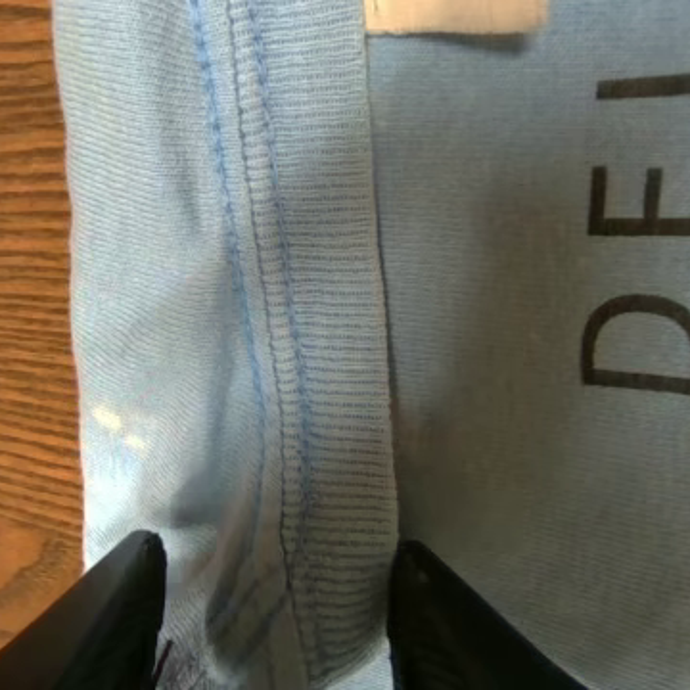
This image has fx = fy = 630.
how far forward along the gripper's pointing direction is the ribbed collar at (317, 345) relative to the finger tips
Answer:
1.0 cm
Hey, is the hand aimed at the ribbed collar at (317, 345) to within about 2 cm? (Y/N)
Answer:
N
